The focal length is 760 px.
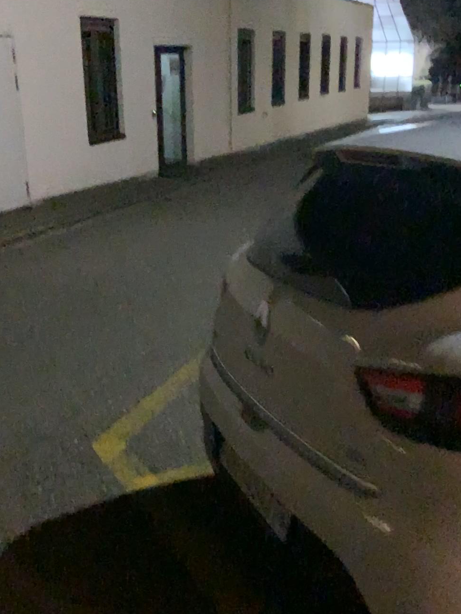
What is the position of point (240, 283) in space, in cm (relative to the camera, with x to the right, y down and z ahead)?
(3, -7, 224)

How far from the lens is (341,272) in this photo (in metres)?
1.81

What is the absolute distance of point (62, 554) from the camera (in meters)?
2.61

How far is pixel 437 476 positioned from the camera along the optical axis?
145 centimetres

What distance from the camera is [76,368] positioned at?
14.7ft

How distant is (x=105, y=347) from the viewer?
4831 millimetres

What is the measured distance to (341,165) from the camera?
2.27 metres

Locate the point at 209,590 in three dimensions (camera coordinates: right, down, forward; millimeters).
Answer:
(-69, 902, 2384)

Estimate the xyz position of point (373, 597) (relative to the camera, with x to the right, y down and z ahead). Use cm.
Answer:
(29, 59, 154)

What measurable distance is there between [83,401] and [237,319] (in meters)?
1.93

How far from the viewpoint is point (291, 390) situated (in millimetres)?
1844

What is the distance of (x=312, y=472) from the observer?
5.72 ft

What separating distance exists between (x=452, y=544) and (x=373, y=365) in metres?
0.38

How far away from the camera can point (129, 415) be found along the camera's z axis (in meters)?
3.75
